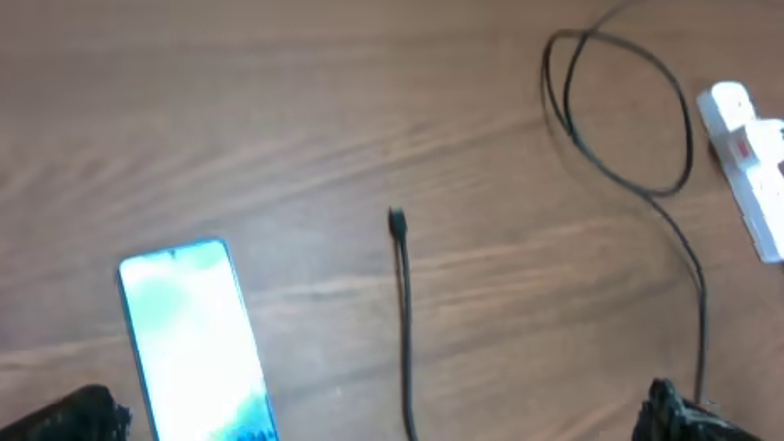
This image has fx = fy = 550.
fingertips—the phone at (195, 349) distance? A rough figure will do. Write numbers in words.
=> thirty-one centimetres
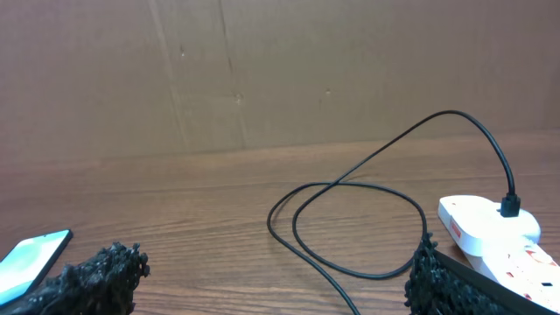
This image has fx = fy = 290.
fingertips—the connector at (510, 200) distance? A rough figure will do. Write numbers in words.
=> twenty-eight centimetres
